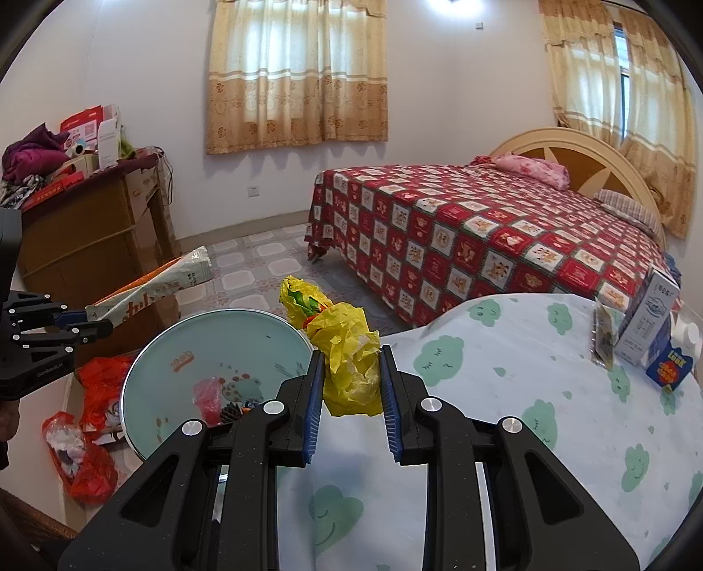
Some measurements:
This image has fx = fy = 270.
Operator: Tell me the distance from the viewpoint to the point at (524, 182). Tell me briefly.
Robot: 145.1 centimetres, roughly.
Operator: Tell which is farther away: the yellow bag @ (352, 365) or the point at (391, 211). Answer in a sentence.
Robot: The point at (391, 211) is more distant.
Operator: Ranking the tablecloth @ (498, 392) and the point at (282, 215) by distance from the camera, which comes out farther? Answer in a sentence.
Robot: The point at (282, 215), it's more distant.
